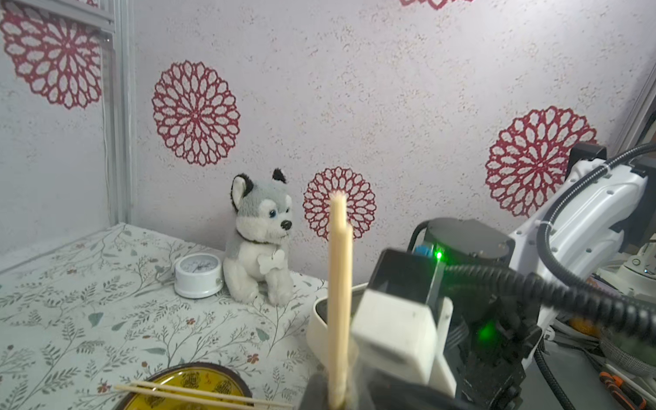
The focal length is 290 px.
* **closer: the surface at (160,20) or the surface at (510,17):** The surface at (510,17)
* **estimated depth of the surface at (305,64):** 614 millimeters
* **the surface at (366,215) depth (from camera):** 668 millimeters
* **the surface at (162,13) camera range:** 647 millimeters
* **depth to the surface at (481,201):** 614 millimeters
* **range the surface at (162,13) to the surface at (481,201):** 762 millimeters
* **the surface at (252,27) depth value:** 618 millimeters
